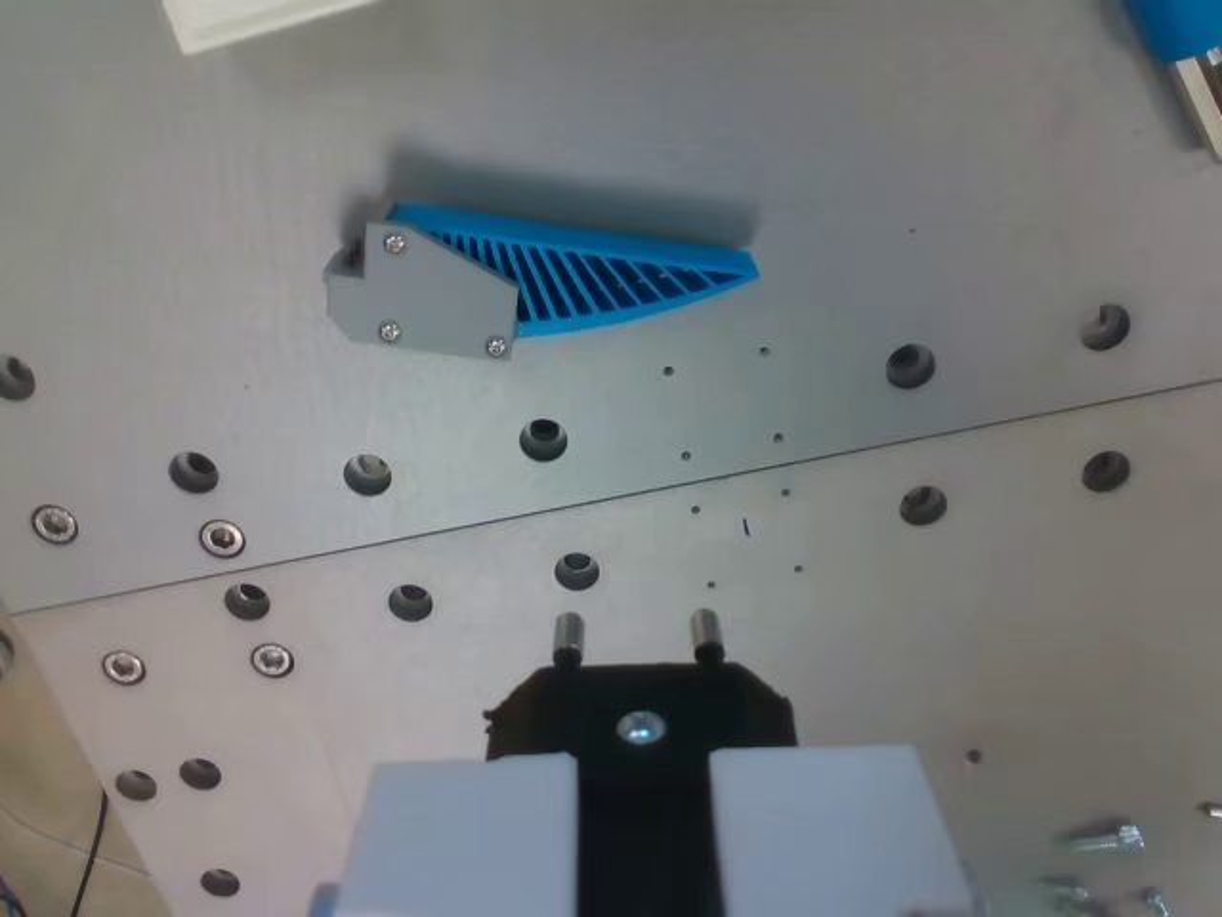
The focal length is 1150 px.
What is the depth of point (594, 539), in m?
0.469
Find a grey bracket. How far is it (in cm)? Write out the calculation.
Location: (413, 295)
Opposite edges: (324, 276), (515, 301)
Span in pixels = √((515 − 324)² + (301 − 276)²) = 193 px
Real span ≈ 6.2 cm
Depth = focal length × real span / span in pixels = 1150 × 6.2 / 193 = 36.9 cm
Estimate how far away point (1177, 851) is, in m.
0.560
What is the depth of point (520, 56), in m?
0.383
